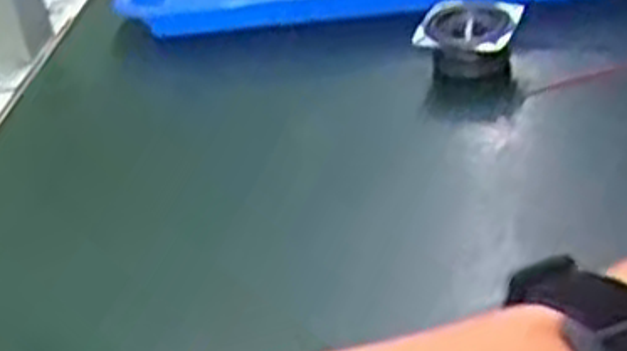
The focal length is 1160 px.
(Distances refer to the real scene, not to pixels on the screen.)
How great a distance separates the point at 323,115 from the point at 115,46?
15.9 centimetres

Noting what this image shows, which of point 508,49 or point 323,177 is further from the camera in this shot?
point 323,177

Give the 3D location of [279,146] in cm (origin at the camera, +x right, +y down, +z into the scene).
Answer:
(-2.0, -1.8, 71.3)

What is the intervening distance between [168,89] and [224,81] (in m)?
0.043

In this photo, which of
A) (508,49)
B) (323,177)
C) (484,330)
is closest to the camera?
(484,330)

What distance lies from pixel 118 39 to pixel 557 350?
20.20 inches

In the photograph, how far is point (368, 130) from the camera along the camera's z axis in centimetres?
67.5

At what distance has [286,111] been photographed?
2.307ft

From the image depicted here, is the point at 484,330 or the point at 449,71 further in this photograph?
the point at 449,71

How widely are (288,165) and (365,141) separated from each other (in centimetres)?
6.0

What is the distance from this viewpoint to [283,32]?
27.51 inches

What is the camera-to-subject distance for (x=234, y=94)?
721mm

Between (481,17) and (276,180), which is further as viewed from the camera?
(276,180)

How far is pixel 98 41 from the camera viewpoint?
29.95 inches

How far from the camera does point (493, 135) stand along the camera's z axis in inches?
24.35

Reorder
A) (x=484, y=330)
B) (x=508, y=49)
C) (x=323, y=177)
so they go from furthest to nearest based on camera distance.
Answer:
(x=323, y=177), (x=508, y=49), (x=484, y=330)

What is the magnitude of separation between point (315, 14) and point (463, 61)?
0.345 feet

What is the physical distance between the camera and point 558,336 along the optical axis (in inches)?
11.83

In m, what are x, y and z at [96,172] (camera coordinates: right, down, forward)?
(-0.143, -0.002, 0.775)

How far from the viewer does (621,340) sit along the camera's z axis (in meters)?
0.299

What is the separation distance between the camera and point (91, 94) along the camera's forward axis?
30.14 inches

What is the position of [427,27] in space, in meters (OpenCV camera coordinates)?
(0.064, -0.082, 0.642)

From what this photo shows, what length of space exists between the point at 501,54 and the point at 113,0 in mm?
266
